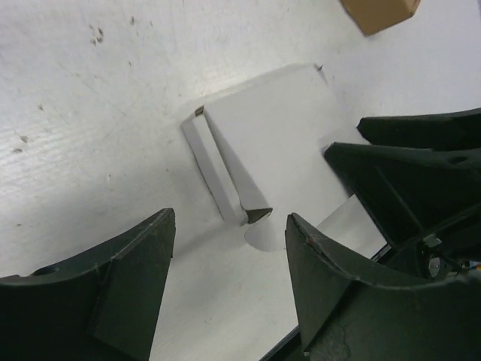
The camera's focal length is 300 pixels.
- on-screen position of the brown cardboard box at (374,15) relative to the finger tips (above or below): Above
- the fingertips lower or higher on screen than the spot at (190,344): Higher
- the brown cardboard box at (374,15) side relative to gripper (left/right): Right
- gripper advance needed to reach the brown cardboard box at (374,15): 24.0 centimeters
